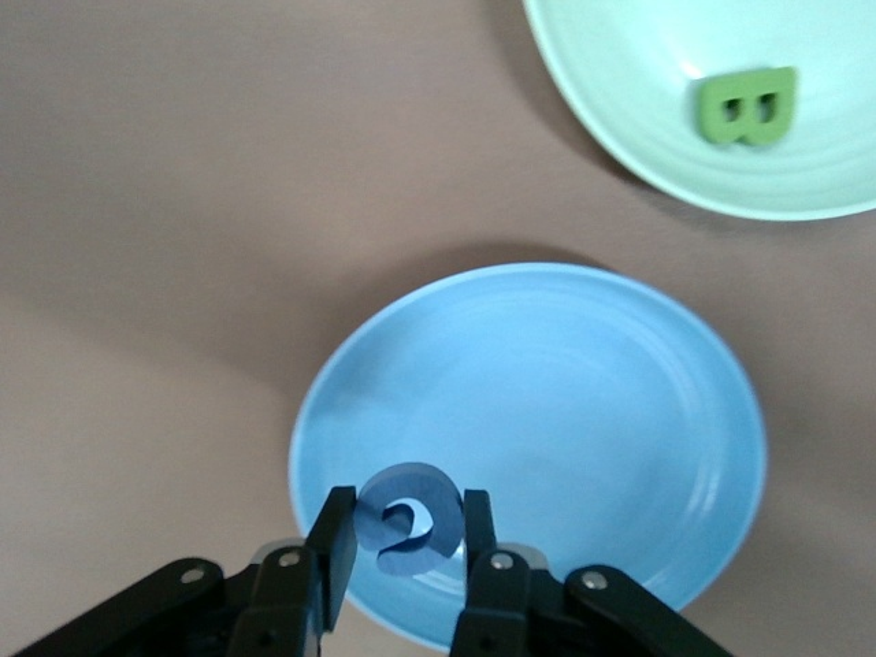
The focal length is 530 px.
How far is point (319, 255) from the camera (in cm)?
21.7
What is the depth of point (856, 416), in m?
0.235
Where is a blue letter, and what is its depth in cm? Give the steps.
Location: (405, 519)
Edges: (409, 463), (409, 576)
Size in the image = 576 − 463 = 113 px
Real size ≈ 3.3 cm
Depth = focal length × real size / size in the image = 530 × 3.3 / 113 = 15.5 cm
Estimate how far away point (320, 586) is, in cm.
12.3
